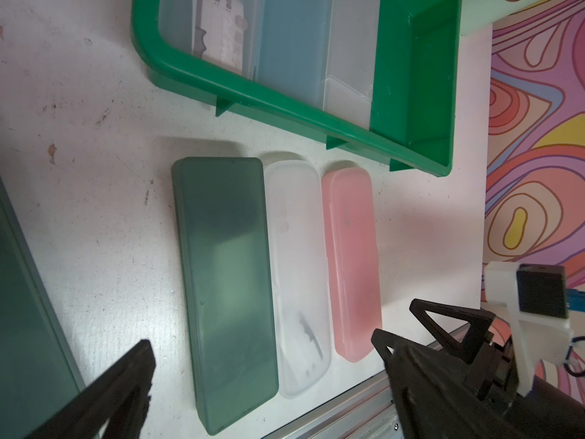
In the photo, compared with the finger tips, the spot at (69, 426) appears lower.
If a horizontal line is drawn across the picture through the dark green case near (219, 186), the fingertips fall below it.
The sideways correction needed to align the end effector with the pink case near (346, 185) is 9 centimeters to the right.
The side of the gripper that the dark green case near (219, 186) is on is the left.
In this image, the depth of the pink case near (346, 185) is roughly 28 centimeters.
